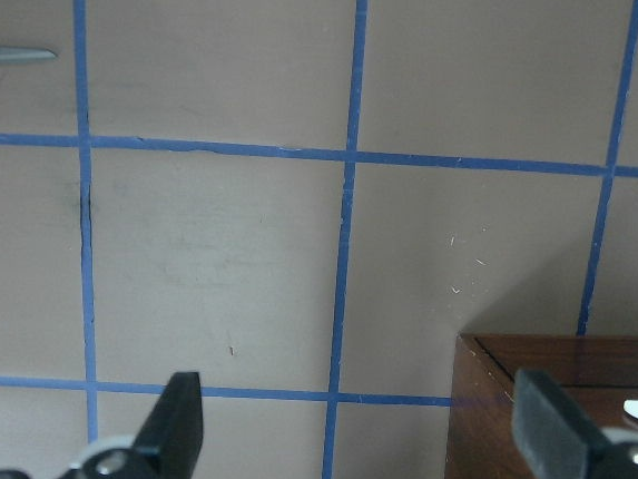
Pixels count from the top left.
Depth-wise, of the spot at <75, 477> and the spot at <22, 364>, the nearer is the spot at <75, 477>.
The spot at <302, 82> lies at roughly 45.9 cm from the camera.
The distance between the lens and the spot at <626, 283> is 49.1 cm.
